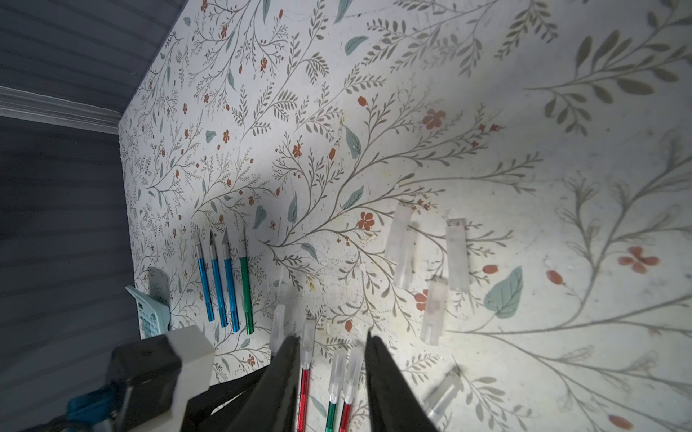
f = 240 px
What distance along the pointing axis separates the jaws from the translucent protective cap @ (351, 378)?
Options: 74 mm | 8 mm | 17 mm | 36 mm
74 mm

Need to know: does aligning with the translucent protective cap @ (351, 378) require a leftward move of the jaws?
Options: Yes | No
No

Which direction, up or down in its own view, must the hand go to point right at the translucent protective cap @ (351, 378)?
Options: down | up
down

